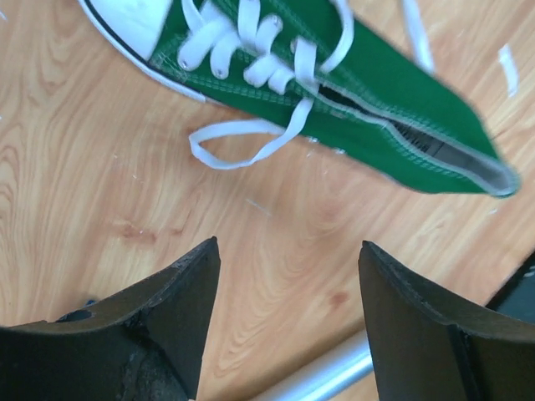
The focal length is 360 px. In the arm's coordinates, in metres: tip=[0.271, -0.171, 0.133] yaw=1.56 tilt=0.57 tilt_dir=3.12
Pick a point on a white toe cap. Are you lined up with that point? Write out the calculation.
White toe cap: at (134, 17)
Spot straight below the gripper: (288, 175)
Offset right in the picture: about -0.082 m
Offset up in the picture: about 0.095 m
Picture right, in the arm's axes = (cos(yaw), sin(yaw)) = (cos(1.56), sin(1.56)) = (0.011, 1.000)
Picture up, in the arm's axes = (-sin(yaw), cos(yaw)) = (-1.000, 0.011)
Move = offset right * picture right + offset up * picture up = -0.082 * (0.011, 1.000) + 0.095 * (-1.000, 0.011) = (-0.096, -0.081) m
Goal = tip + move = (0.271, -0.171) + (-0.096, -0.081) = (0.175, -0.252) m
Length of the move = sqrt((-0.096)^2 + (-0.081)^2) = 0.126 m
Lined up (within 0.02 m)? 0.126 >= 0.02, so no
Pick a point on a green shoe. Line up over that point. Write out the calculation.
Green shoe: at (282, 58)
Spot straight below the gripper: (288, 175)
Offset right in the picture: about -0.005 m
Offset up in the picture: about 0.075 m
Picture right, in the arm's axes = (cos(yaw), sin(yaw)) = (cos(1.56), sin(1.56)) = (0.011, 1.000)
Picture up, in the arm's axes = (-sin(yaw), cos(yaw)) = (-1.000, 0.011)
Move = offset right * picture right + offset up * picture up = -0.005 * (0.011, 1.000) + 0.075 * (-1.000, 0.011) = (-0.075, -0.004) m
Goal = tip + move = (0.271, -0.171) + (-0.075, -0.004) = (0.196, -0.175) m
Length of the move = sqrt((-0.075)^2 + (-0.004)^2) = 0.075 m
Already lined up (within 0.02 m)? 0.075 >= 0.02, so no
